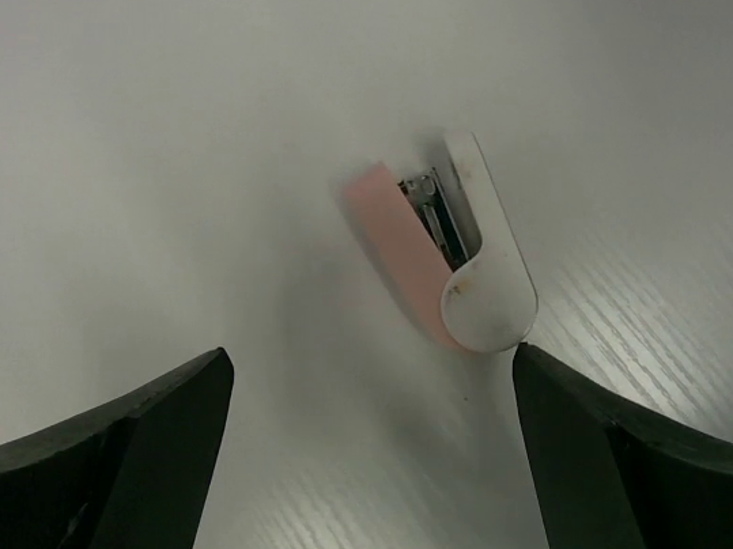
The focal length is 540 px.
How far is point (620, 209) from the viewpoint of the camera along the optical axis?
0.165m

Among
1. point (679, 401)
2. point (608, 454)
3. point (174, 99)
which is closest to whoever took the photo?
point (608, 454)

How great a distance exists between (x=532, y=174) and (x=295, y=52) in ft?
0.300

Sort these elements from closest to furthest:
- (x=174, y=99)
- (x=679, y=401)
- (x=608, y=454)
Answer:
1. (x=608, y=454)
2. (x=679, y=401)
3. (x=174, y=99)

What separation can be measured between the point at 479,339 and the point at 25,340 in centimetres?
16.6

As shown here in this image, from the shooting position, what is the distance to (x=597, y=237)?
0.166 m

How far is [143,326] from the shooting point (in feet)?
0.631

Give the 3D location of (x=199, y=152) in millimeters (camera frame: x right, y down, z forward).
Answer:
(-59, -43, 193)

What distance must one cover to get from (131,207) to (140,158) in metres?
0.018

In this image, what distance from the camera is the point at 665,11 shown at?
16.7 cm

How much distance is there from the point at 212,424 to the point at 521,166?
4.72 inches

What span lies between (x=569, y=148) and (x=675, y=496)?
0.423 ft

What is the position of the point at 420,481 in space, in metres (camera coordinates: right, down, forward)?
(0.018, 0.067, 0.170)

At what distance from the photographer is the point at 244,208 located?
188 mm

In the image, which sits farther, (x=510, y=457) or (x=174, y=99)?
(x=174, y=99)

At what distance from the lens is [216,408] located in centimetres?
13.8

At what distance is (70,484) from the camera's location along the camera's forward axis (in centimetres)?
7.6

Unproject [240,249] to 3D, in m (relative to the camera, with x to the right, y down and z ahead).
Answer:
(-0.043, -0.009, 0.188)

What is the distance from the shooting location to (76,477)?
7.8 cm

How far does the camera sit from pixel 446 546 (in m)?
0.168

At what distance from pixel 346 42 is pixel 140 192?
9.0 centimetres

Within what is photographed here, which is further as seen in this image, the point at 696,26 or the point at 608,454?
the point at 696,26
